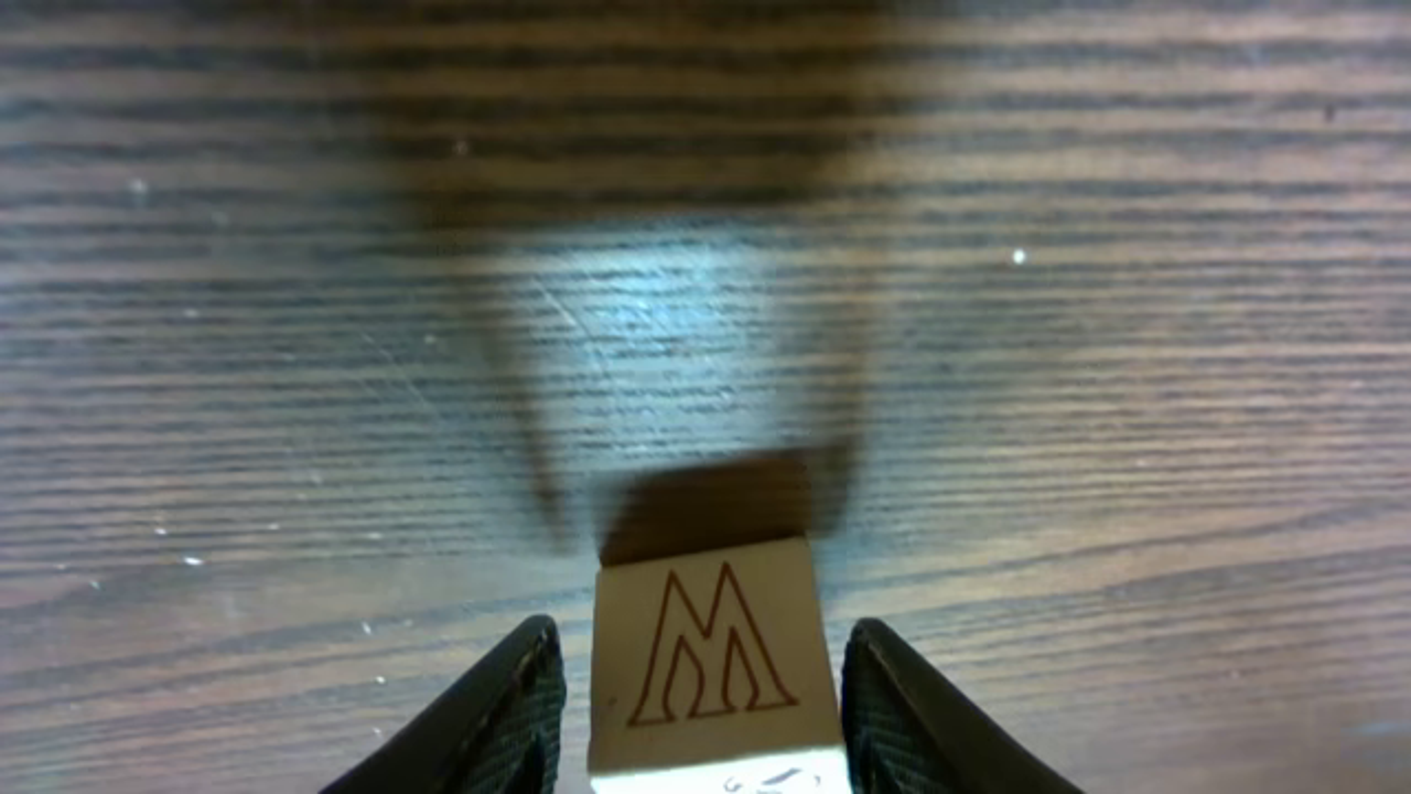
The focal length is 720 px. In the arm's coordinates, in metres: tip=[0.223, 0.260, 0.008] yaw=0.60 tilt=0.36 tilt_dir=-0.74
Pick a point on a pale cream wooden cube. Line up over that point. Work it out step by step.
Pale cream wooden cube: pixel (713, 671)
Spot straight below the gripper: (697, 656)
Error right in the image ≈ 0.002 m
Error up in the image ≈ 0.003 m
Image right, in the arm's axes = (cos(yaw), sin(yaw)) = (cos(0.60), sin(0.60)) = (0.825, 0.565)
Image up, in the arm's axes = (-sin(yaw), cos(yaw)) = (-0.565, 0.825)
Move = error right * image right + error up * image up = 0.002 * (0.825, 0.565) + 0.003 * (-0.565, 0.825) = (0.000, 0.004) m
New position = tip + move = (0.223, 0.260) + (0.000, 0.004) = (0.223, 0.264) m
Length of the move = sqrt(0.000^2 + 0.004^2) = 0.004 m
Lined up already (within 0.02 m)? 0.004 < 0.02, so yes
